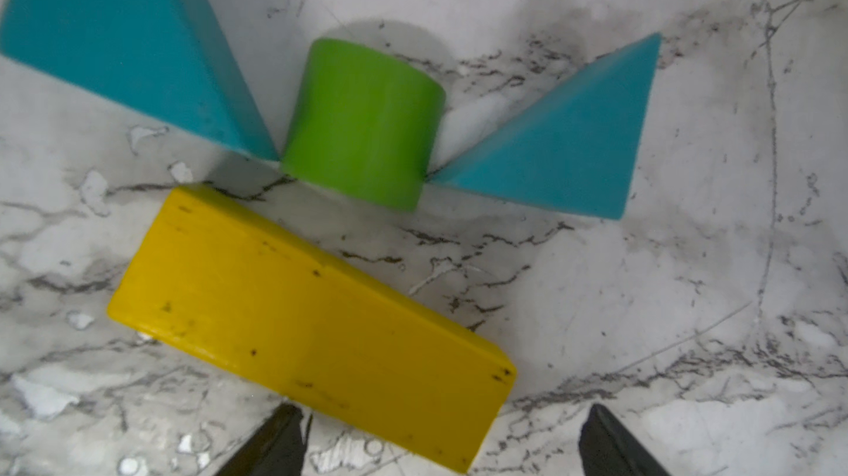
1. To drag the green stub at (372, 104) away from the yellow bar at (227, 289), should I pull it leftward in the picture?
no
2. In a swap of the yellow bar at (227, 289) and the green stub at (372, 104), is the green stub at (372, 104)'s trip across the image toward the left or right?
left
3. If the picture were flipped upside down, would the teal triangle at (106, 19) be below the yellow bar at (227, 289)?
yes
